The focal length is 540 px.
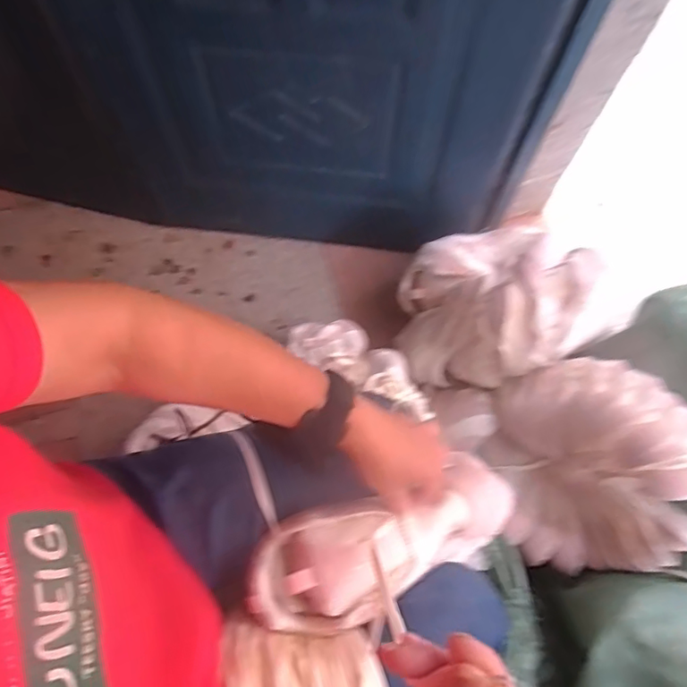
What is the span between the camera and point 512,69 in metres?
0.729

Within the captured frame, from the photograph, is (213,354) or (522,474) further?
(522,474)

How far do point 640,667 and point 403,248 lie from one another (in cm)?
78.3

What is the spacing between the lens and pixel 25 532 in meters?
0.270

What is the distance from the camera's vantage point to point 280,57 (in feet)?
2.406

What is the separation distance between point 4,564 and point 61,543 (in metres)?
0.038

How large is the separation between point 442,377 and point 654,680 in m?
0.490

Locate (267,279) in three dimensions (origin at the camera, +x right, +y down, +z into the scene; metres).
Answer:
(-0.158, -0.132, 1.121)

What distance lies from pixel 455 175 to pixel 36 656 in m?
0.855

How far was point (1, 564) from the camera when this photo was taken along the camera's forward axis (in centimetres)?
25.1

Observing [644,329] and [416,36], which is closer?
[416,36]

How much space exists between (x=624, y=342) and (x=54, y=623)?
32.90 inches

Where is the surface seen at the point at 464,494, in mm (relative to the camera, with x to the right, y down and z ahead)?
(115, 143, 515)

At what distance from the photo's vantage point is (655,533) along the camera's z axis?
2.298 feet

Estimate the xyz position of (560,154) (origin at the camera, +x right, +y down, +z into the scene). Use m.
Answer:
(0.409, -0.356, 1.025)

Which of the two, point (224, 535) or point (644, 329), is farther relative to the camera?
point (644, 329)

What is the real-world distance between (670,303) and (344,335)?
0.511 m

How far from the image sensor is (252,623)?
19.58 inches

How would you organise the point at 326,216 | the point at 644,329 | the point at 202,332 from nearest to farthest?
the point at 202,332 → the point at 644,329 → the point at 326,216

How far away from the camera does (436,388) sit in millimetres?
949

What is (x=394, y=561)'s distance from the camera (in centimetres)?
48.4

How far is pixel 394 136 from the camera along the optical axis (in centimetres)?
84.7

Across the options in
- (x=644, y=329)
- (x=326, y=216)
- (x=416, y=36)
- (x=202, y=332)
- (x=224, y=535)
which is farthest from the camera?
(x=326, y=216)
